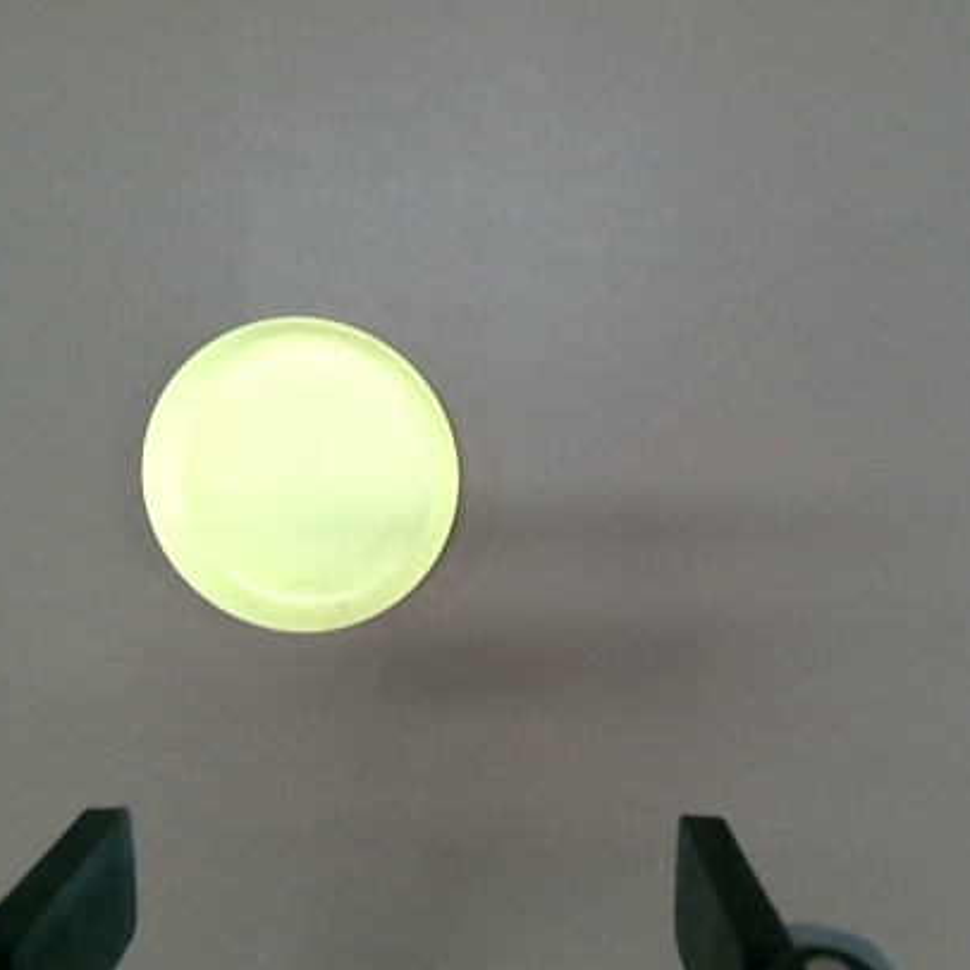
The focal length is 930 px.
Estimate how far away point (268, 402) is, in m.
0.552
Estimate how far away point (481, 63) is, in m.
0.524
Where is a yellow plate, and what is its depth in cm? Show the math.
Pixel: (302, 452)
Endpoints: (142, 474), (457, 474)
Size in pixels = 457 − 142 = 315 px
True size ≈ 19.0 cm
Distance = focal length × true size / size in pixels = 930 × 19.0 / 315 = 56.1 cm
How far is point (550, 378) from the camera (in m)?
0.550
